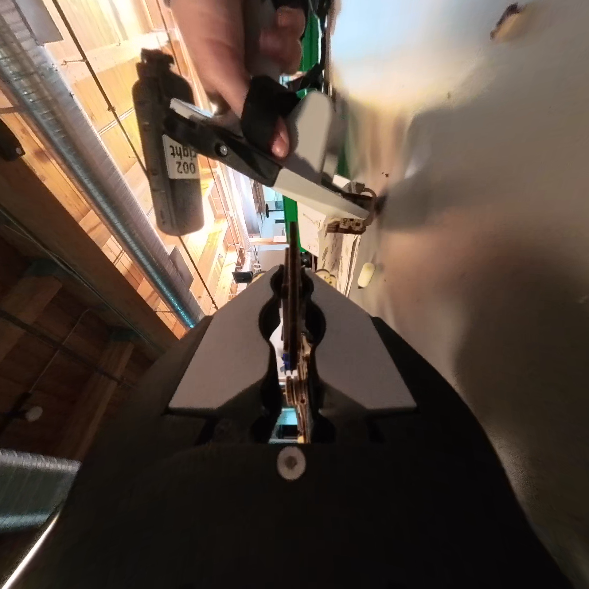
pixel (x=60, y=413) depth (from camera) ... 266.4 centimeters.
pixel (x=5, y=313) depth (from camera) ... 182.1 centimeters.
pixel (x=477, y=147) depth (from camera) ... 7.6 centimeters.
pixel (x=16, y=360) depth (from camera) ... 228.5 centimeters.
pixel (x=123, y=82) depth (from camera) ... 368.2 centimeters.
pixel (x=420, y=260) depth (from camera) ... 11.6 centimeters.
